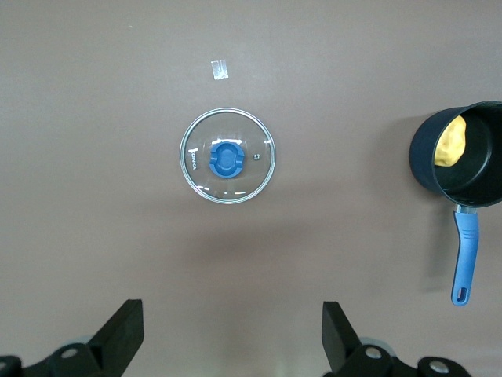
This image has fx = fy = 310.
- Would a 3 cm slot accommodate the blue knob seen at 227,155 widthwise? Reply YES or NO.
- NO
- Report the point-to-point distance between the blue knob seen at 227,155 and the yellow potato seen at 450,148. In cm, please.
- 37.9 cm
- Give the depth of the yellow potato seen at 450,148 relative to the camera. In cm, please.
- 51.5 cm
